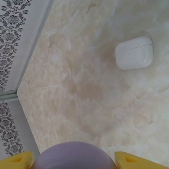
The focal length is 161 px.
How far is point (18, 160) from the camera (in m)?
0.081
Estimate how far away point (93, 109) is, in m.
0.355
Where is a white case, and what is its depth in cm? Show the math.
Position in the image: (134, 53)
Edge pixels: (115, 55), (152, 50)
Size in pixels = √((152 − 115)² + (55 − 50)²) = 37 px
True size ≈ 5.7 cm
Depth = focal length × true size / size in pixels = 161 × 5.7 / 37 = 24.8 cm
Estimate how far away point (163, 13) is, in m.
0.218
